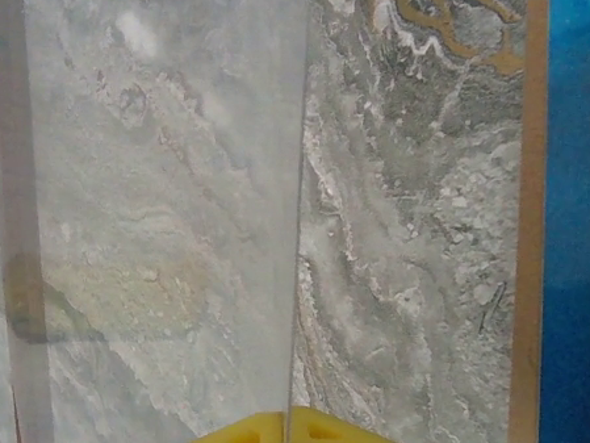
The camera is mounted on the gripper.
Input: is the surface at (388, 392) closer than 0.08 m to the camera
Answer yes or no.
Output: no
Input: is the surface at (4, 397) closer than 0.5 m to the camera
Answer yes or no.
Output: yes
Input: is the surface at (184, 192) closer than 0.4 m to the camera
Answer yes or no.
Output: yes
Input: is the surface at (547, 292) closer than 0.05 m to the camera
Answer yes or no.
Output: no
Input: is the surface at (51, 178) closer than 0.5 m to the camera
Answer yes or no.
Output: yes
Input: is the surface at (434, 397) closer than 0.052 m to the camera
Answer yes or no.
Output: no
